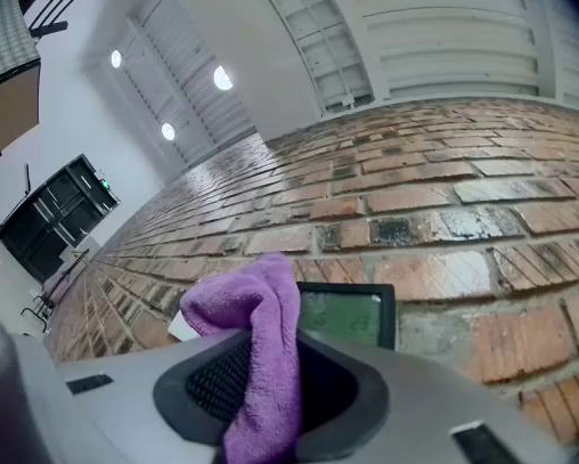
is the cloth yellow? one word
No
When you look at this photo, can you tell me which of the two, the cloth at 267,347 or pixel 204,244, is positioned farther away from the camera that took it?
pixel 204,244
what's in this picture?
A purple cloth hangs over a dark opening in a grey surface, with a green panel in a black frame behind it and a brick wall under a white ceiling.
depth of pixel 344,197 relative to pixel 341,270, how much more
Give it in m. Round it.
Depth difference is 0.09 metres.
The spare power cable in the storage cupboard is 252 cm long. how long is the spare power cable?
The spare power cable is 252 cm long.
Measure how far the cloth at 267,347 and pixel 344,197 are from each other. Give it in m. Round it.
I'd say 0.23 metres.
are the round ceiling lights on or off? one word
On
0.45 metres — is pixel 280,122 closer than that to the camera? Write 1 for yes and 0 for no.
0
